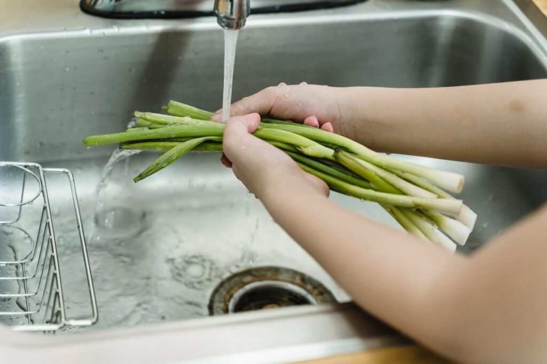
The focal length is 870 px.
Along its longest axis, how long is the green stalk seen at (342, 142)?

252 mm

Give me the range from the camera to the drain strainer.

888 mm

Report the longest visible dimension of the drain strainer.

118 mm

Roughly how long would you say the bunch of green onion is?

332 mm

I want to know how far the green stalk seen at (342, 142) is from the camera.

732 mm

